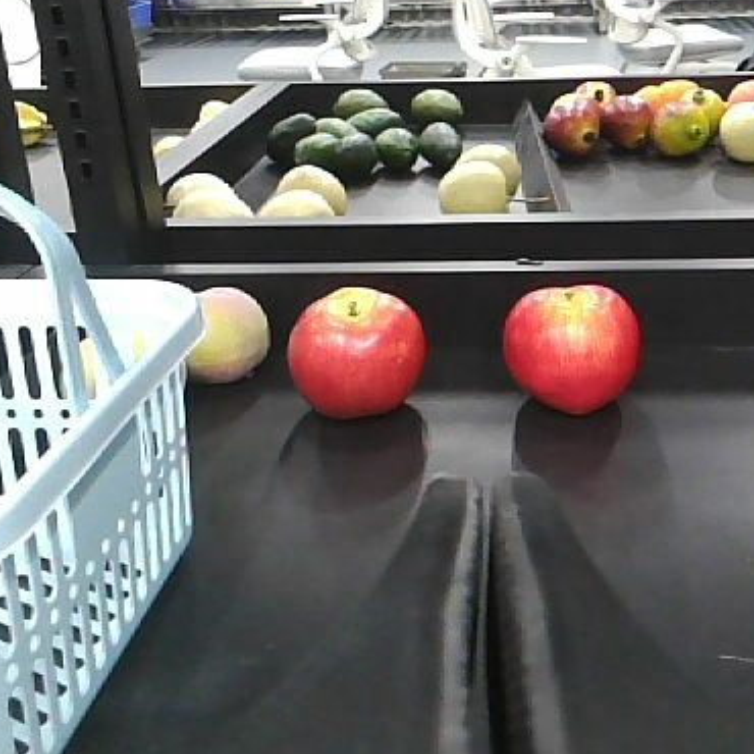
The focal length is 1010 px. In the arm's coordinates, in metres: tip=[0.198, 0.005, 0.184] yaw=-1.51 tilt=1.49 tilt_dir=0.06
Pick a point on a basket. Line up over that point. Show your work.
Basket: at (15, 498)
Spot straight below the gripper: below the picture
Error right in the picture ≈ -0.167 m
Error up in the picture ≈ 0.207 m
Picture right, in the arm's axes = (cos(yaw), sin(yaw)) = (cos(-1.51), sin(-1.51)) = (0.061, -0.998)
Picture up, in the arm's axes = (-sin(yaw), cos(yaw)) = (0.998, 0.061)
Move = error right × picture right + error up × picture up = -0.167 × (0.061, -0.998) + 0.207 × (0.998, 0.061) = (0.196, 0.179) m
New position = tip + move = (0.198, 0.005) + (0.196, 0.179) = (0.394, 0.184) m
Length of the move = √(0.196² + 0.179²) = 0.265 m
Lined up before the move (within 0.02 m)? 0.265 ≥ 0.02, so no
